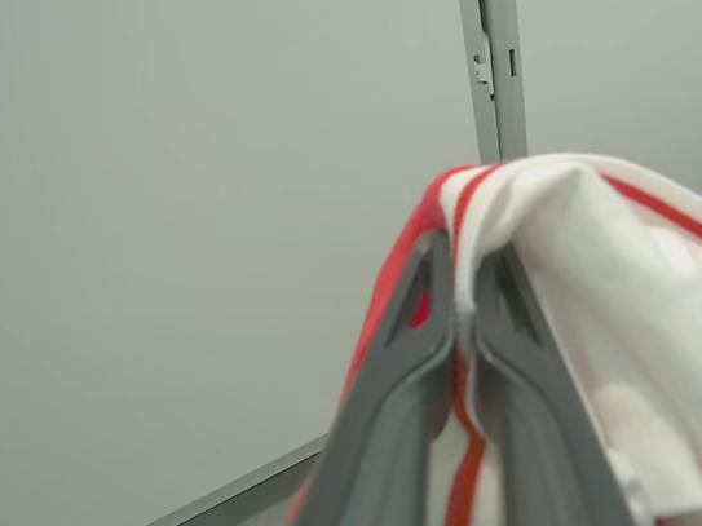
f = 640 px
Quick one: how much further out is point <397, 188> than point <8, 229>? In millimetres, please. Answer in JSON.
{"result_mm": 155}
Quick one: how much further out is point <676, 160> than point <323, 53>? In millimetres, please. Answer in JSON.
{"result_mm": 272}
How far from point <202, 347> is point <8, 229>? In millimetres, please. Answer in JSON.
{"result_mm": 225}
